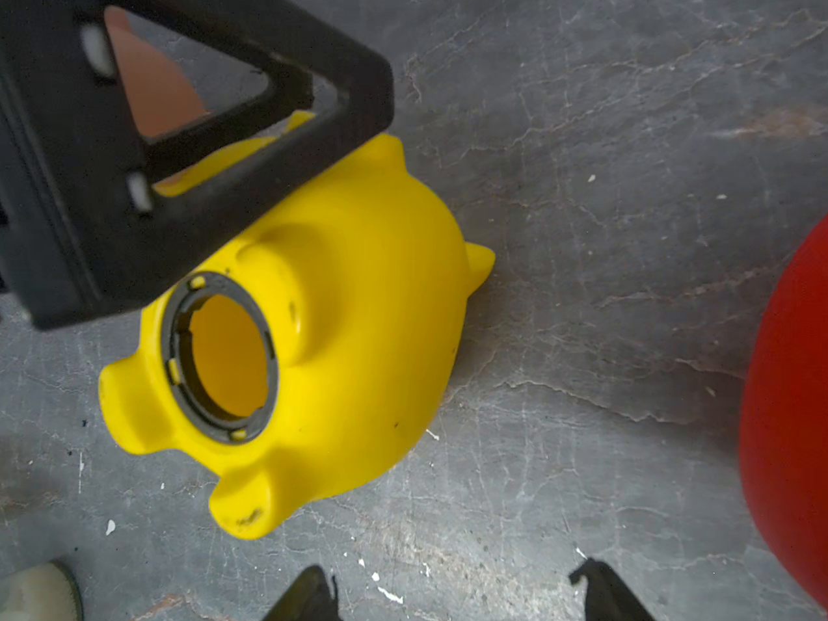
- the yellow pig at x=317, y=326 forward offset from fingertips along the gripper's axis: 2.9 centimeters.
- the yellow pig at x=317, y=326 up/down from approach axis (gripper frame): Up: 4.4 centimeters.
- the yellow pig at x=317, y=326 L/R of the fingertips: Left.
